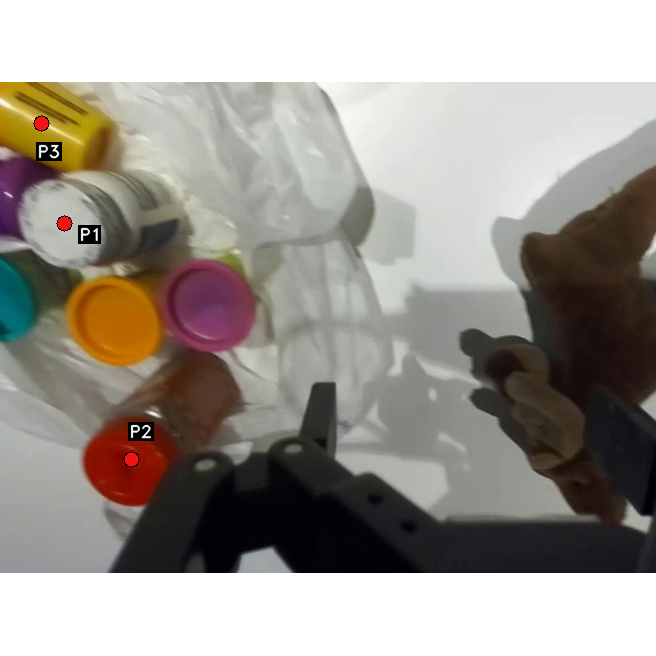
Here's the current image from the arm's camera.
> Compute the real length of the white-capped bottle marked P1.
85mm
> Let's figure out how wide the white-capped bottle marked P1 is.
45mm
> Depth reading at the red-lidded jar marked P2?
249mm
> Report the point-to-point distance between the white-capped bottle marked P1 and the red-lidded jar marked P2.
115mm
